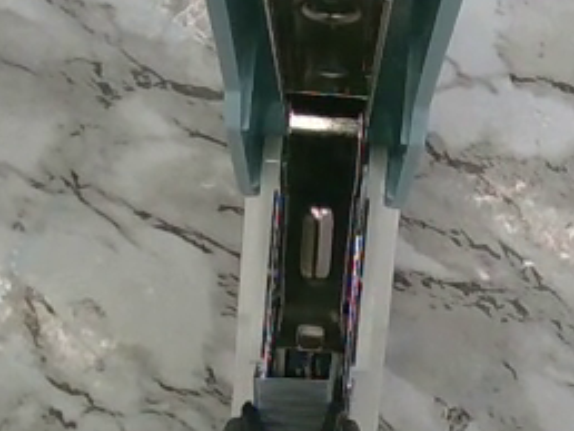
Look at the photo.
camera to the point at (156,414) distance pls
[millimetres] Answer in JSON.
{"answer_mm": 183}
Need the closer of the point at (185,394) and the point at (256,409) to the camera. Answer in JSON.
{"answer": "point at (256,409)"}
i need the depth for the point at (176,65)
[millimetres] Answer in JSON.
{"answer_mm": 178}
Let me know the depth of the point at (12,318). [millimetres] Answer in JSON.
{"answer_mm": 184}
Is the point at (357,145) further away from the camera than the point at (52,274)? Answer in JSON.
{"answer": false}
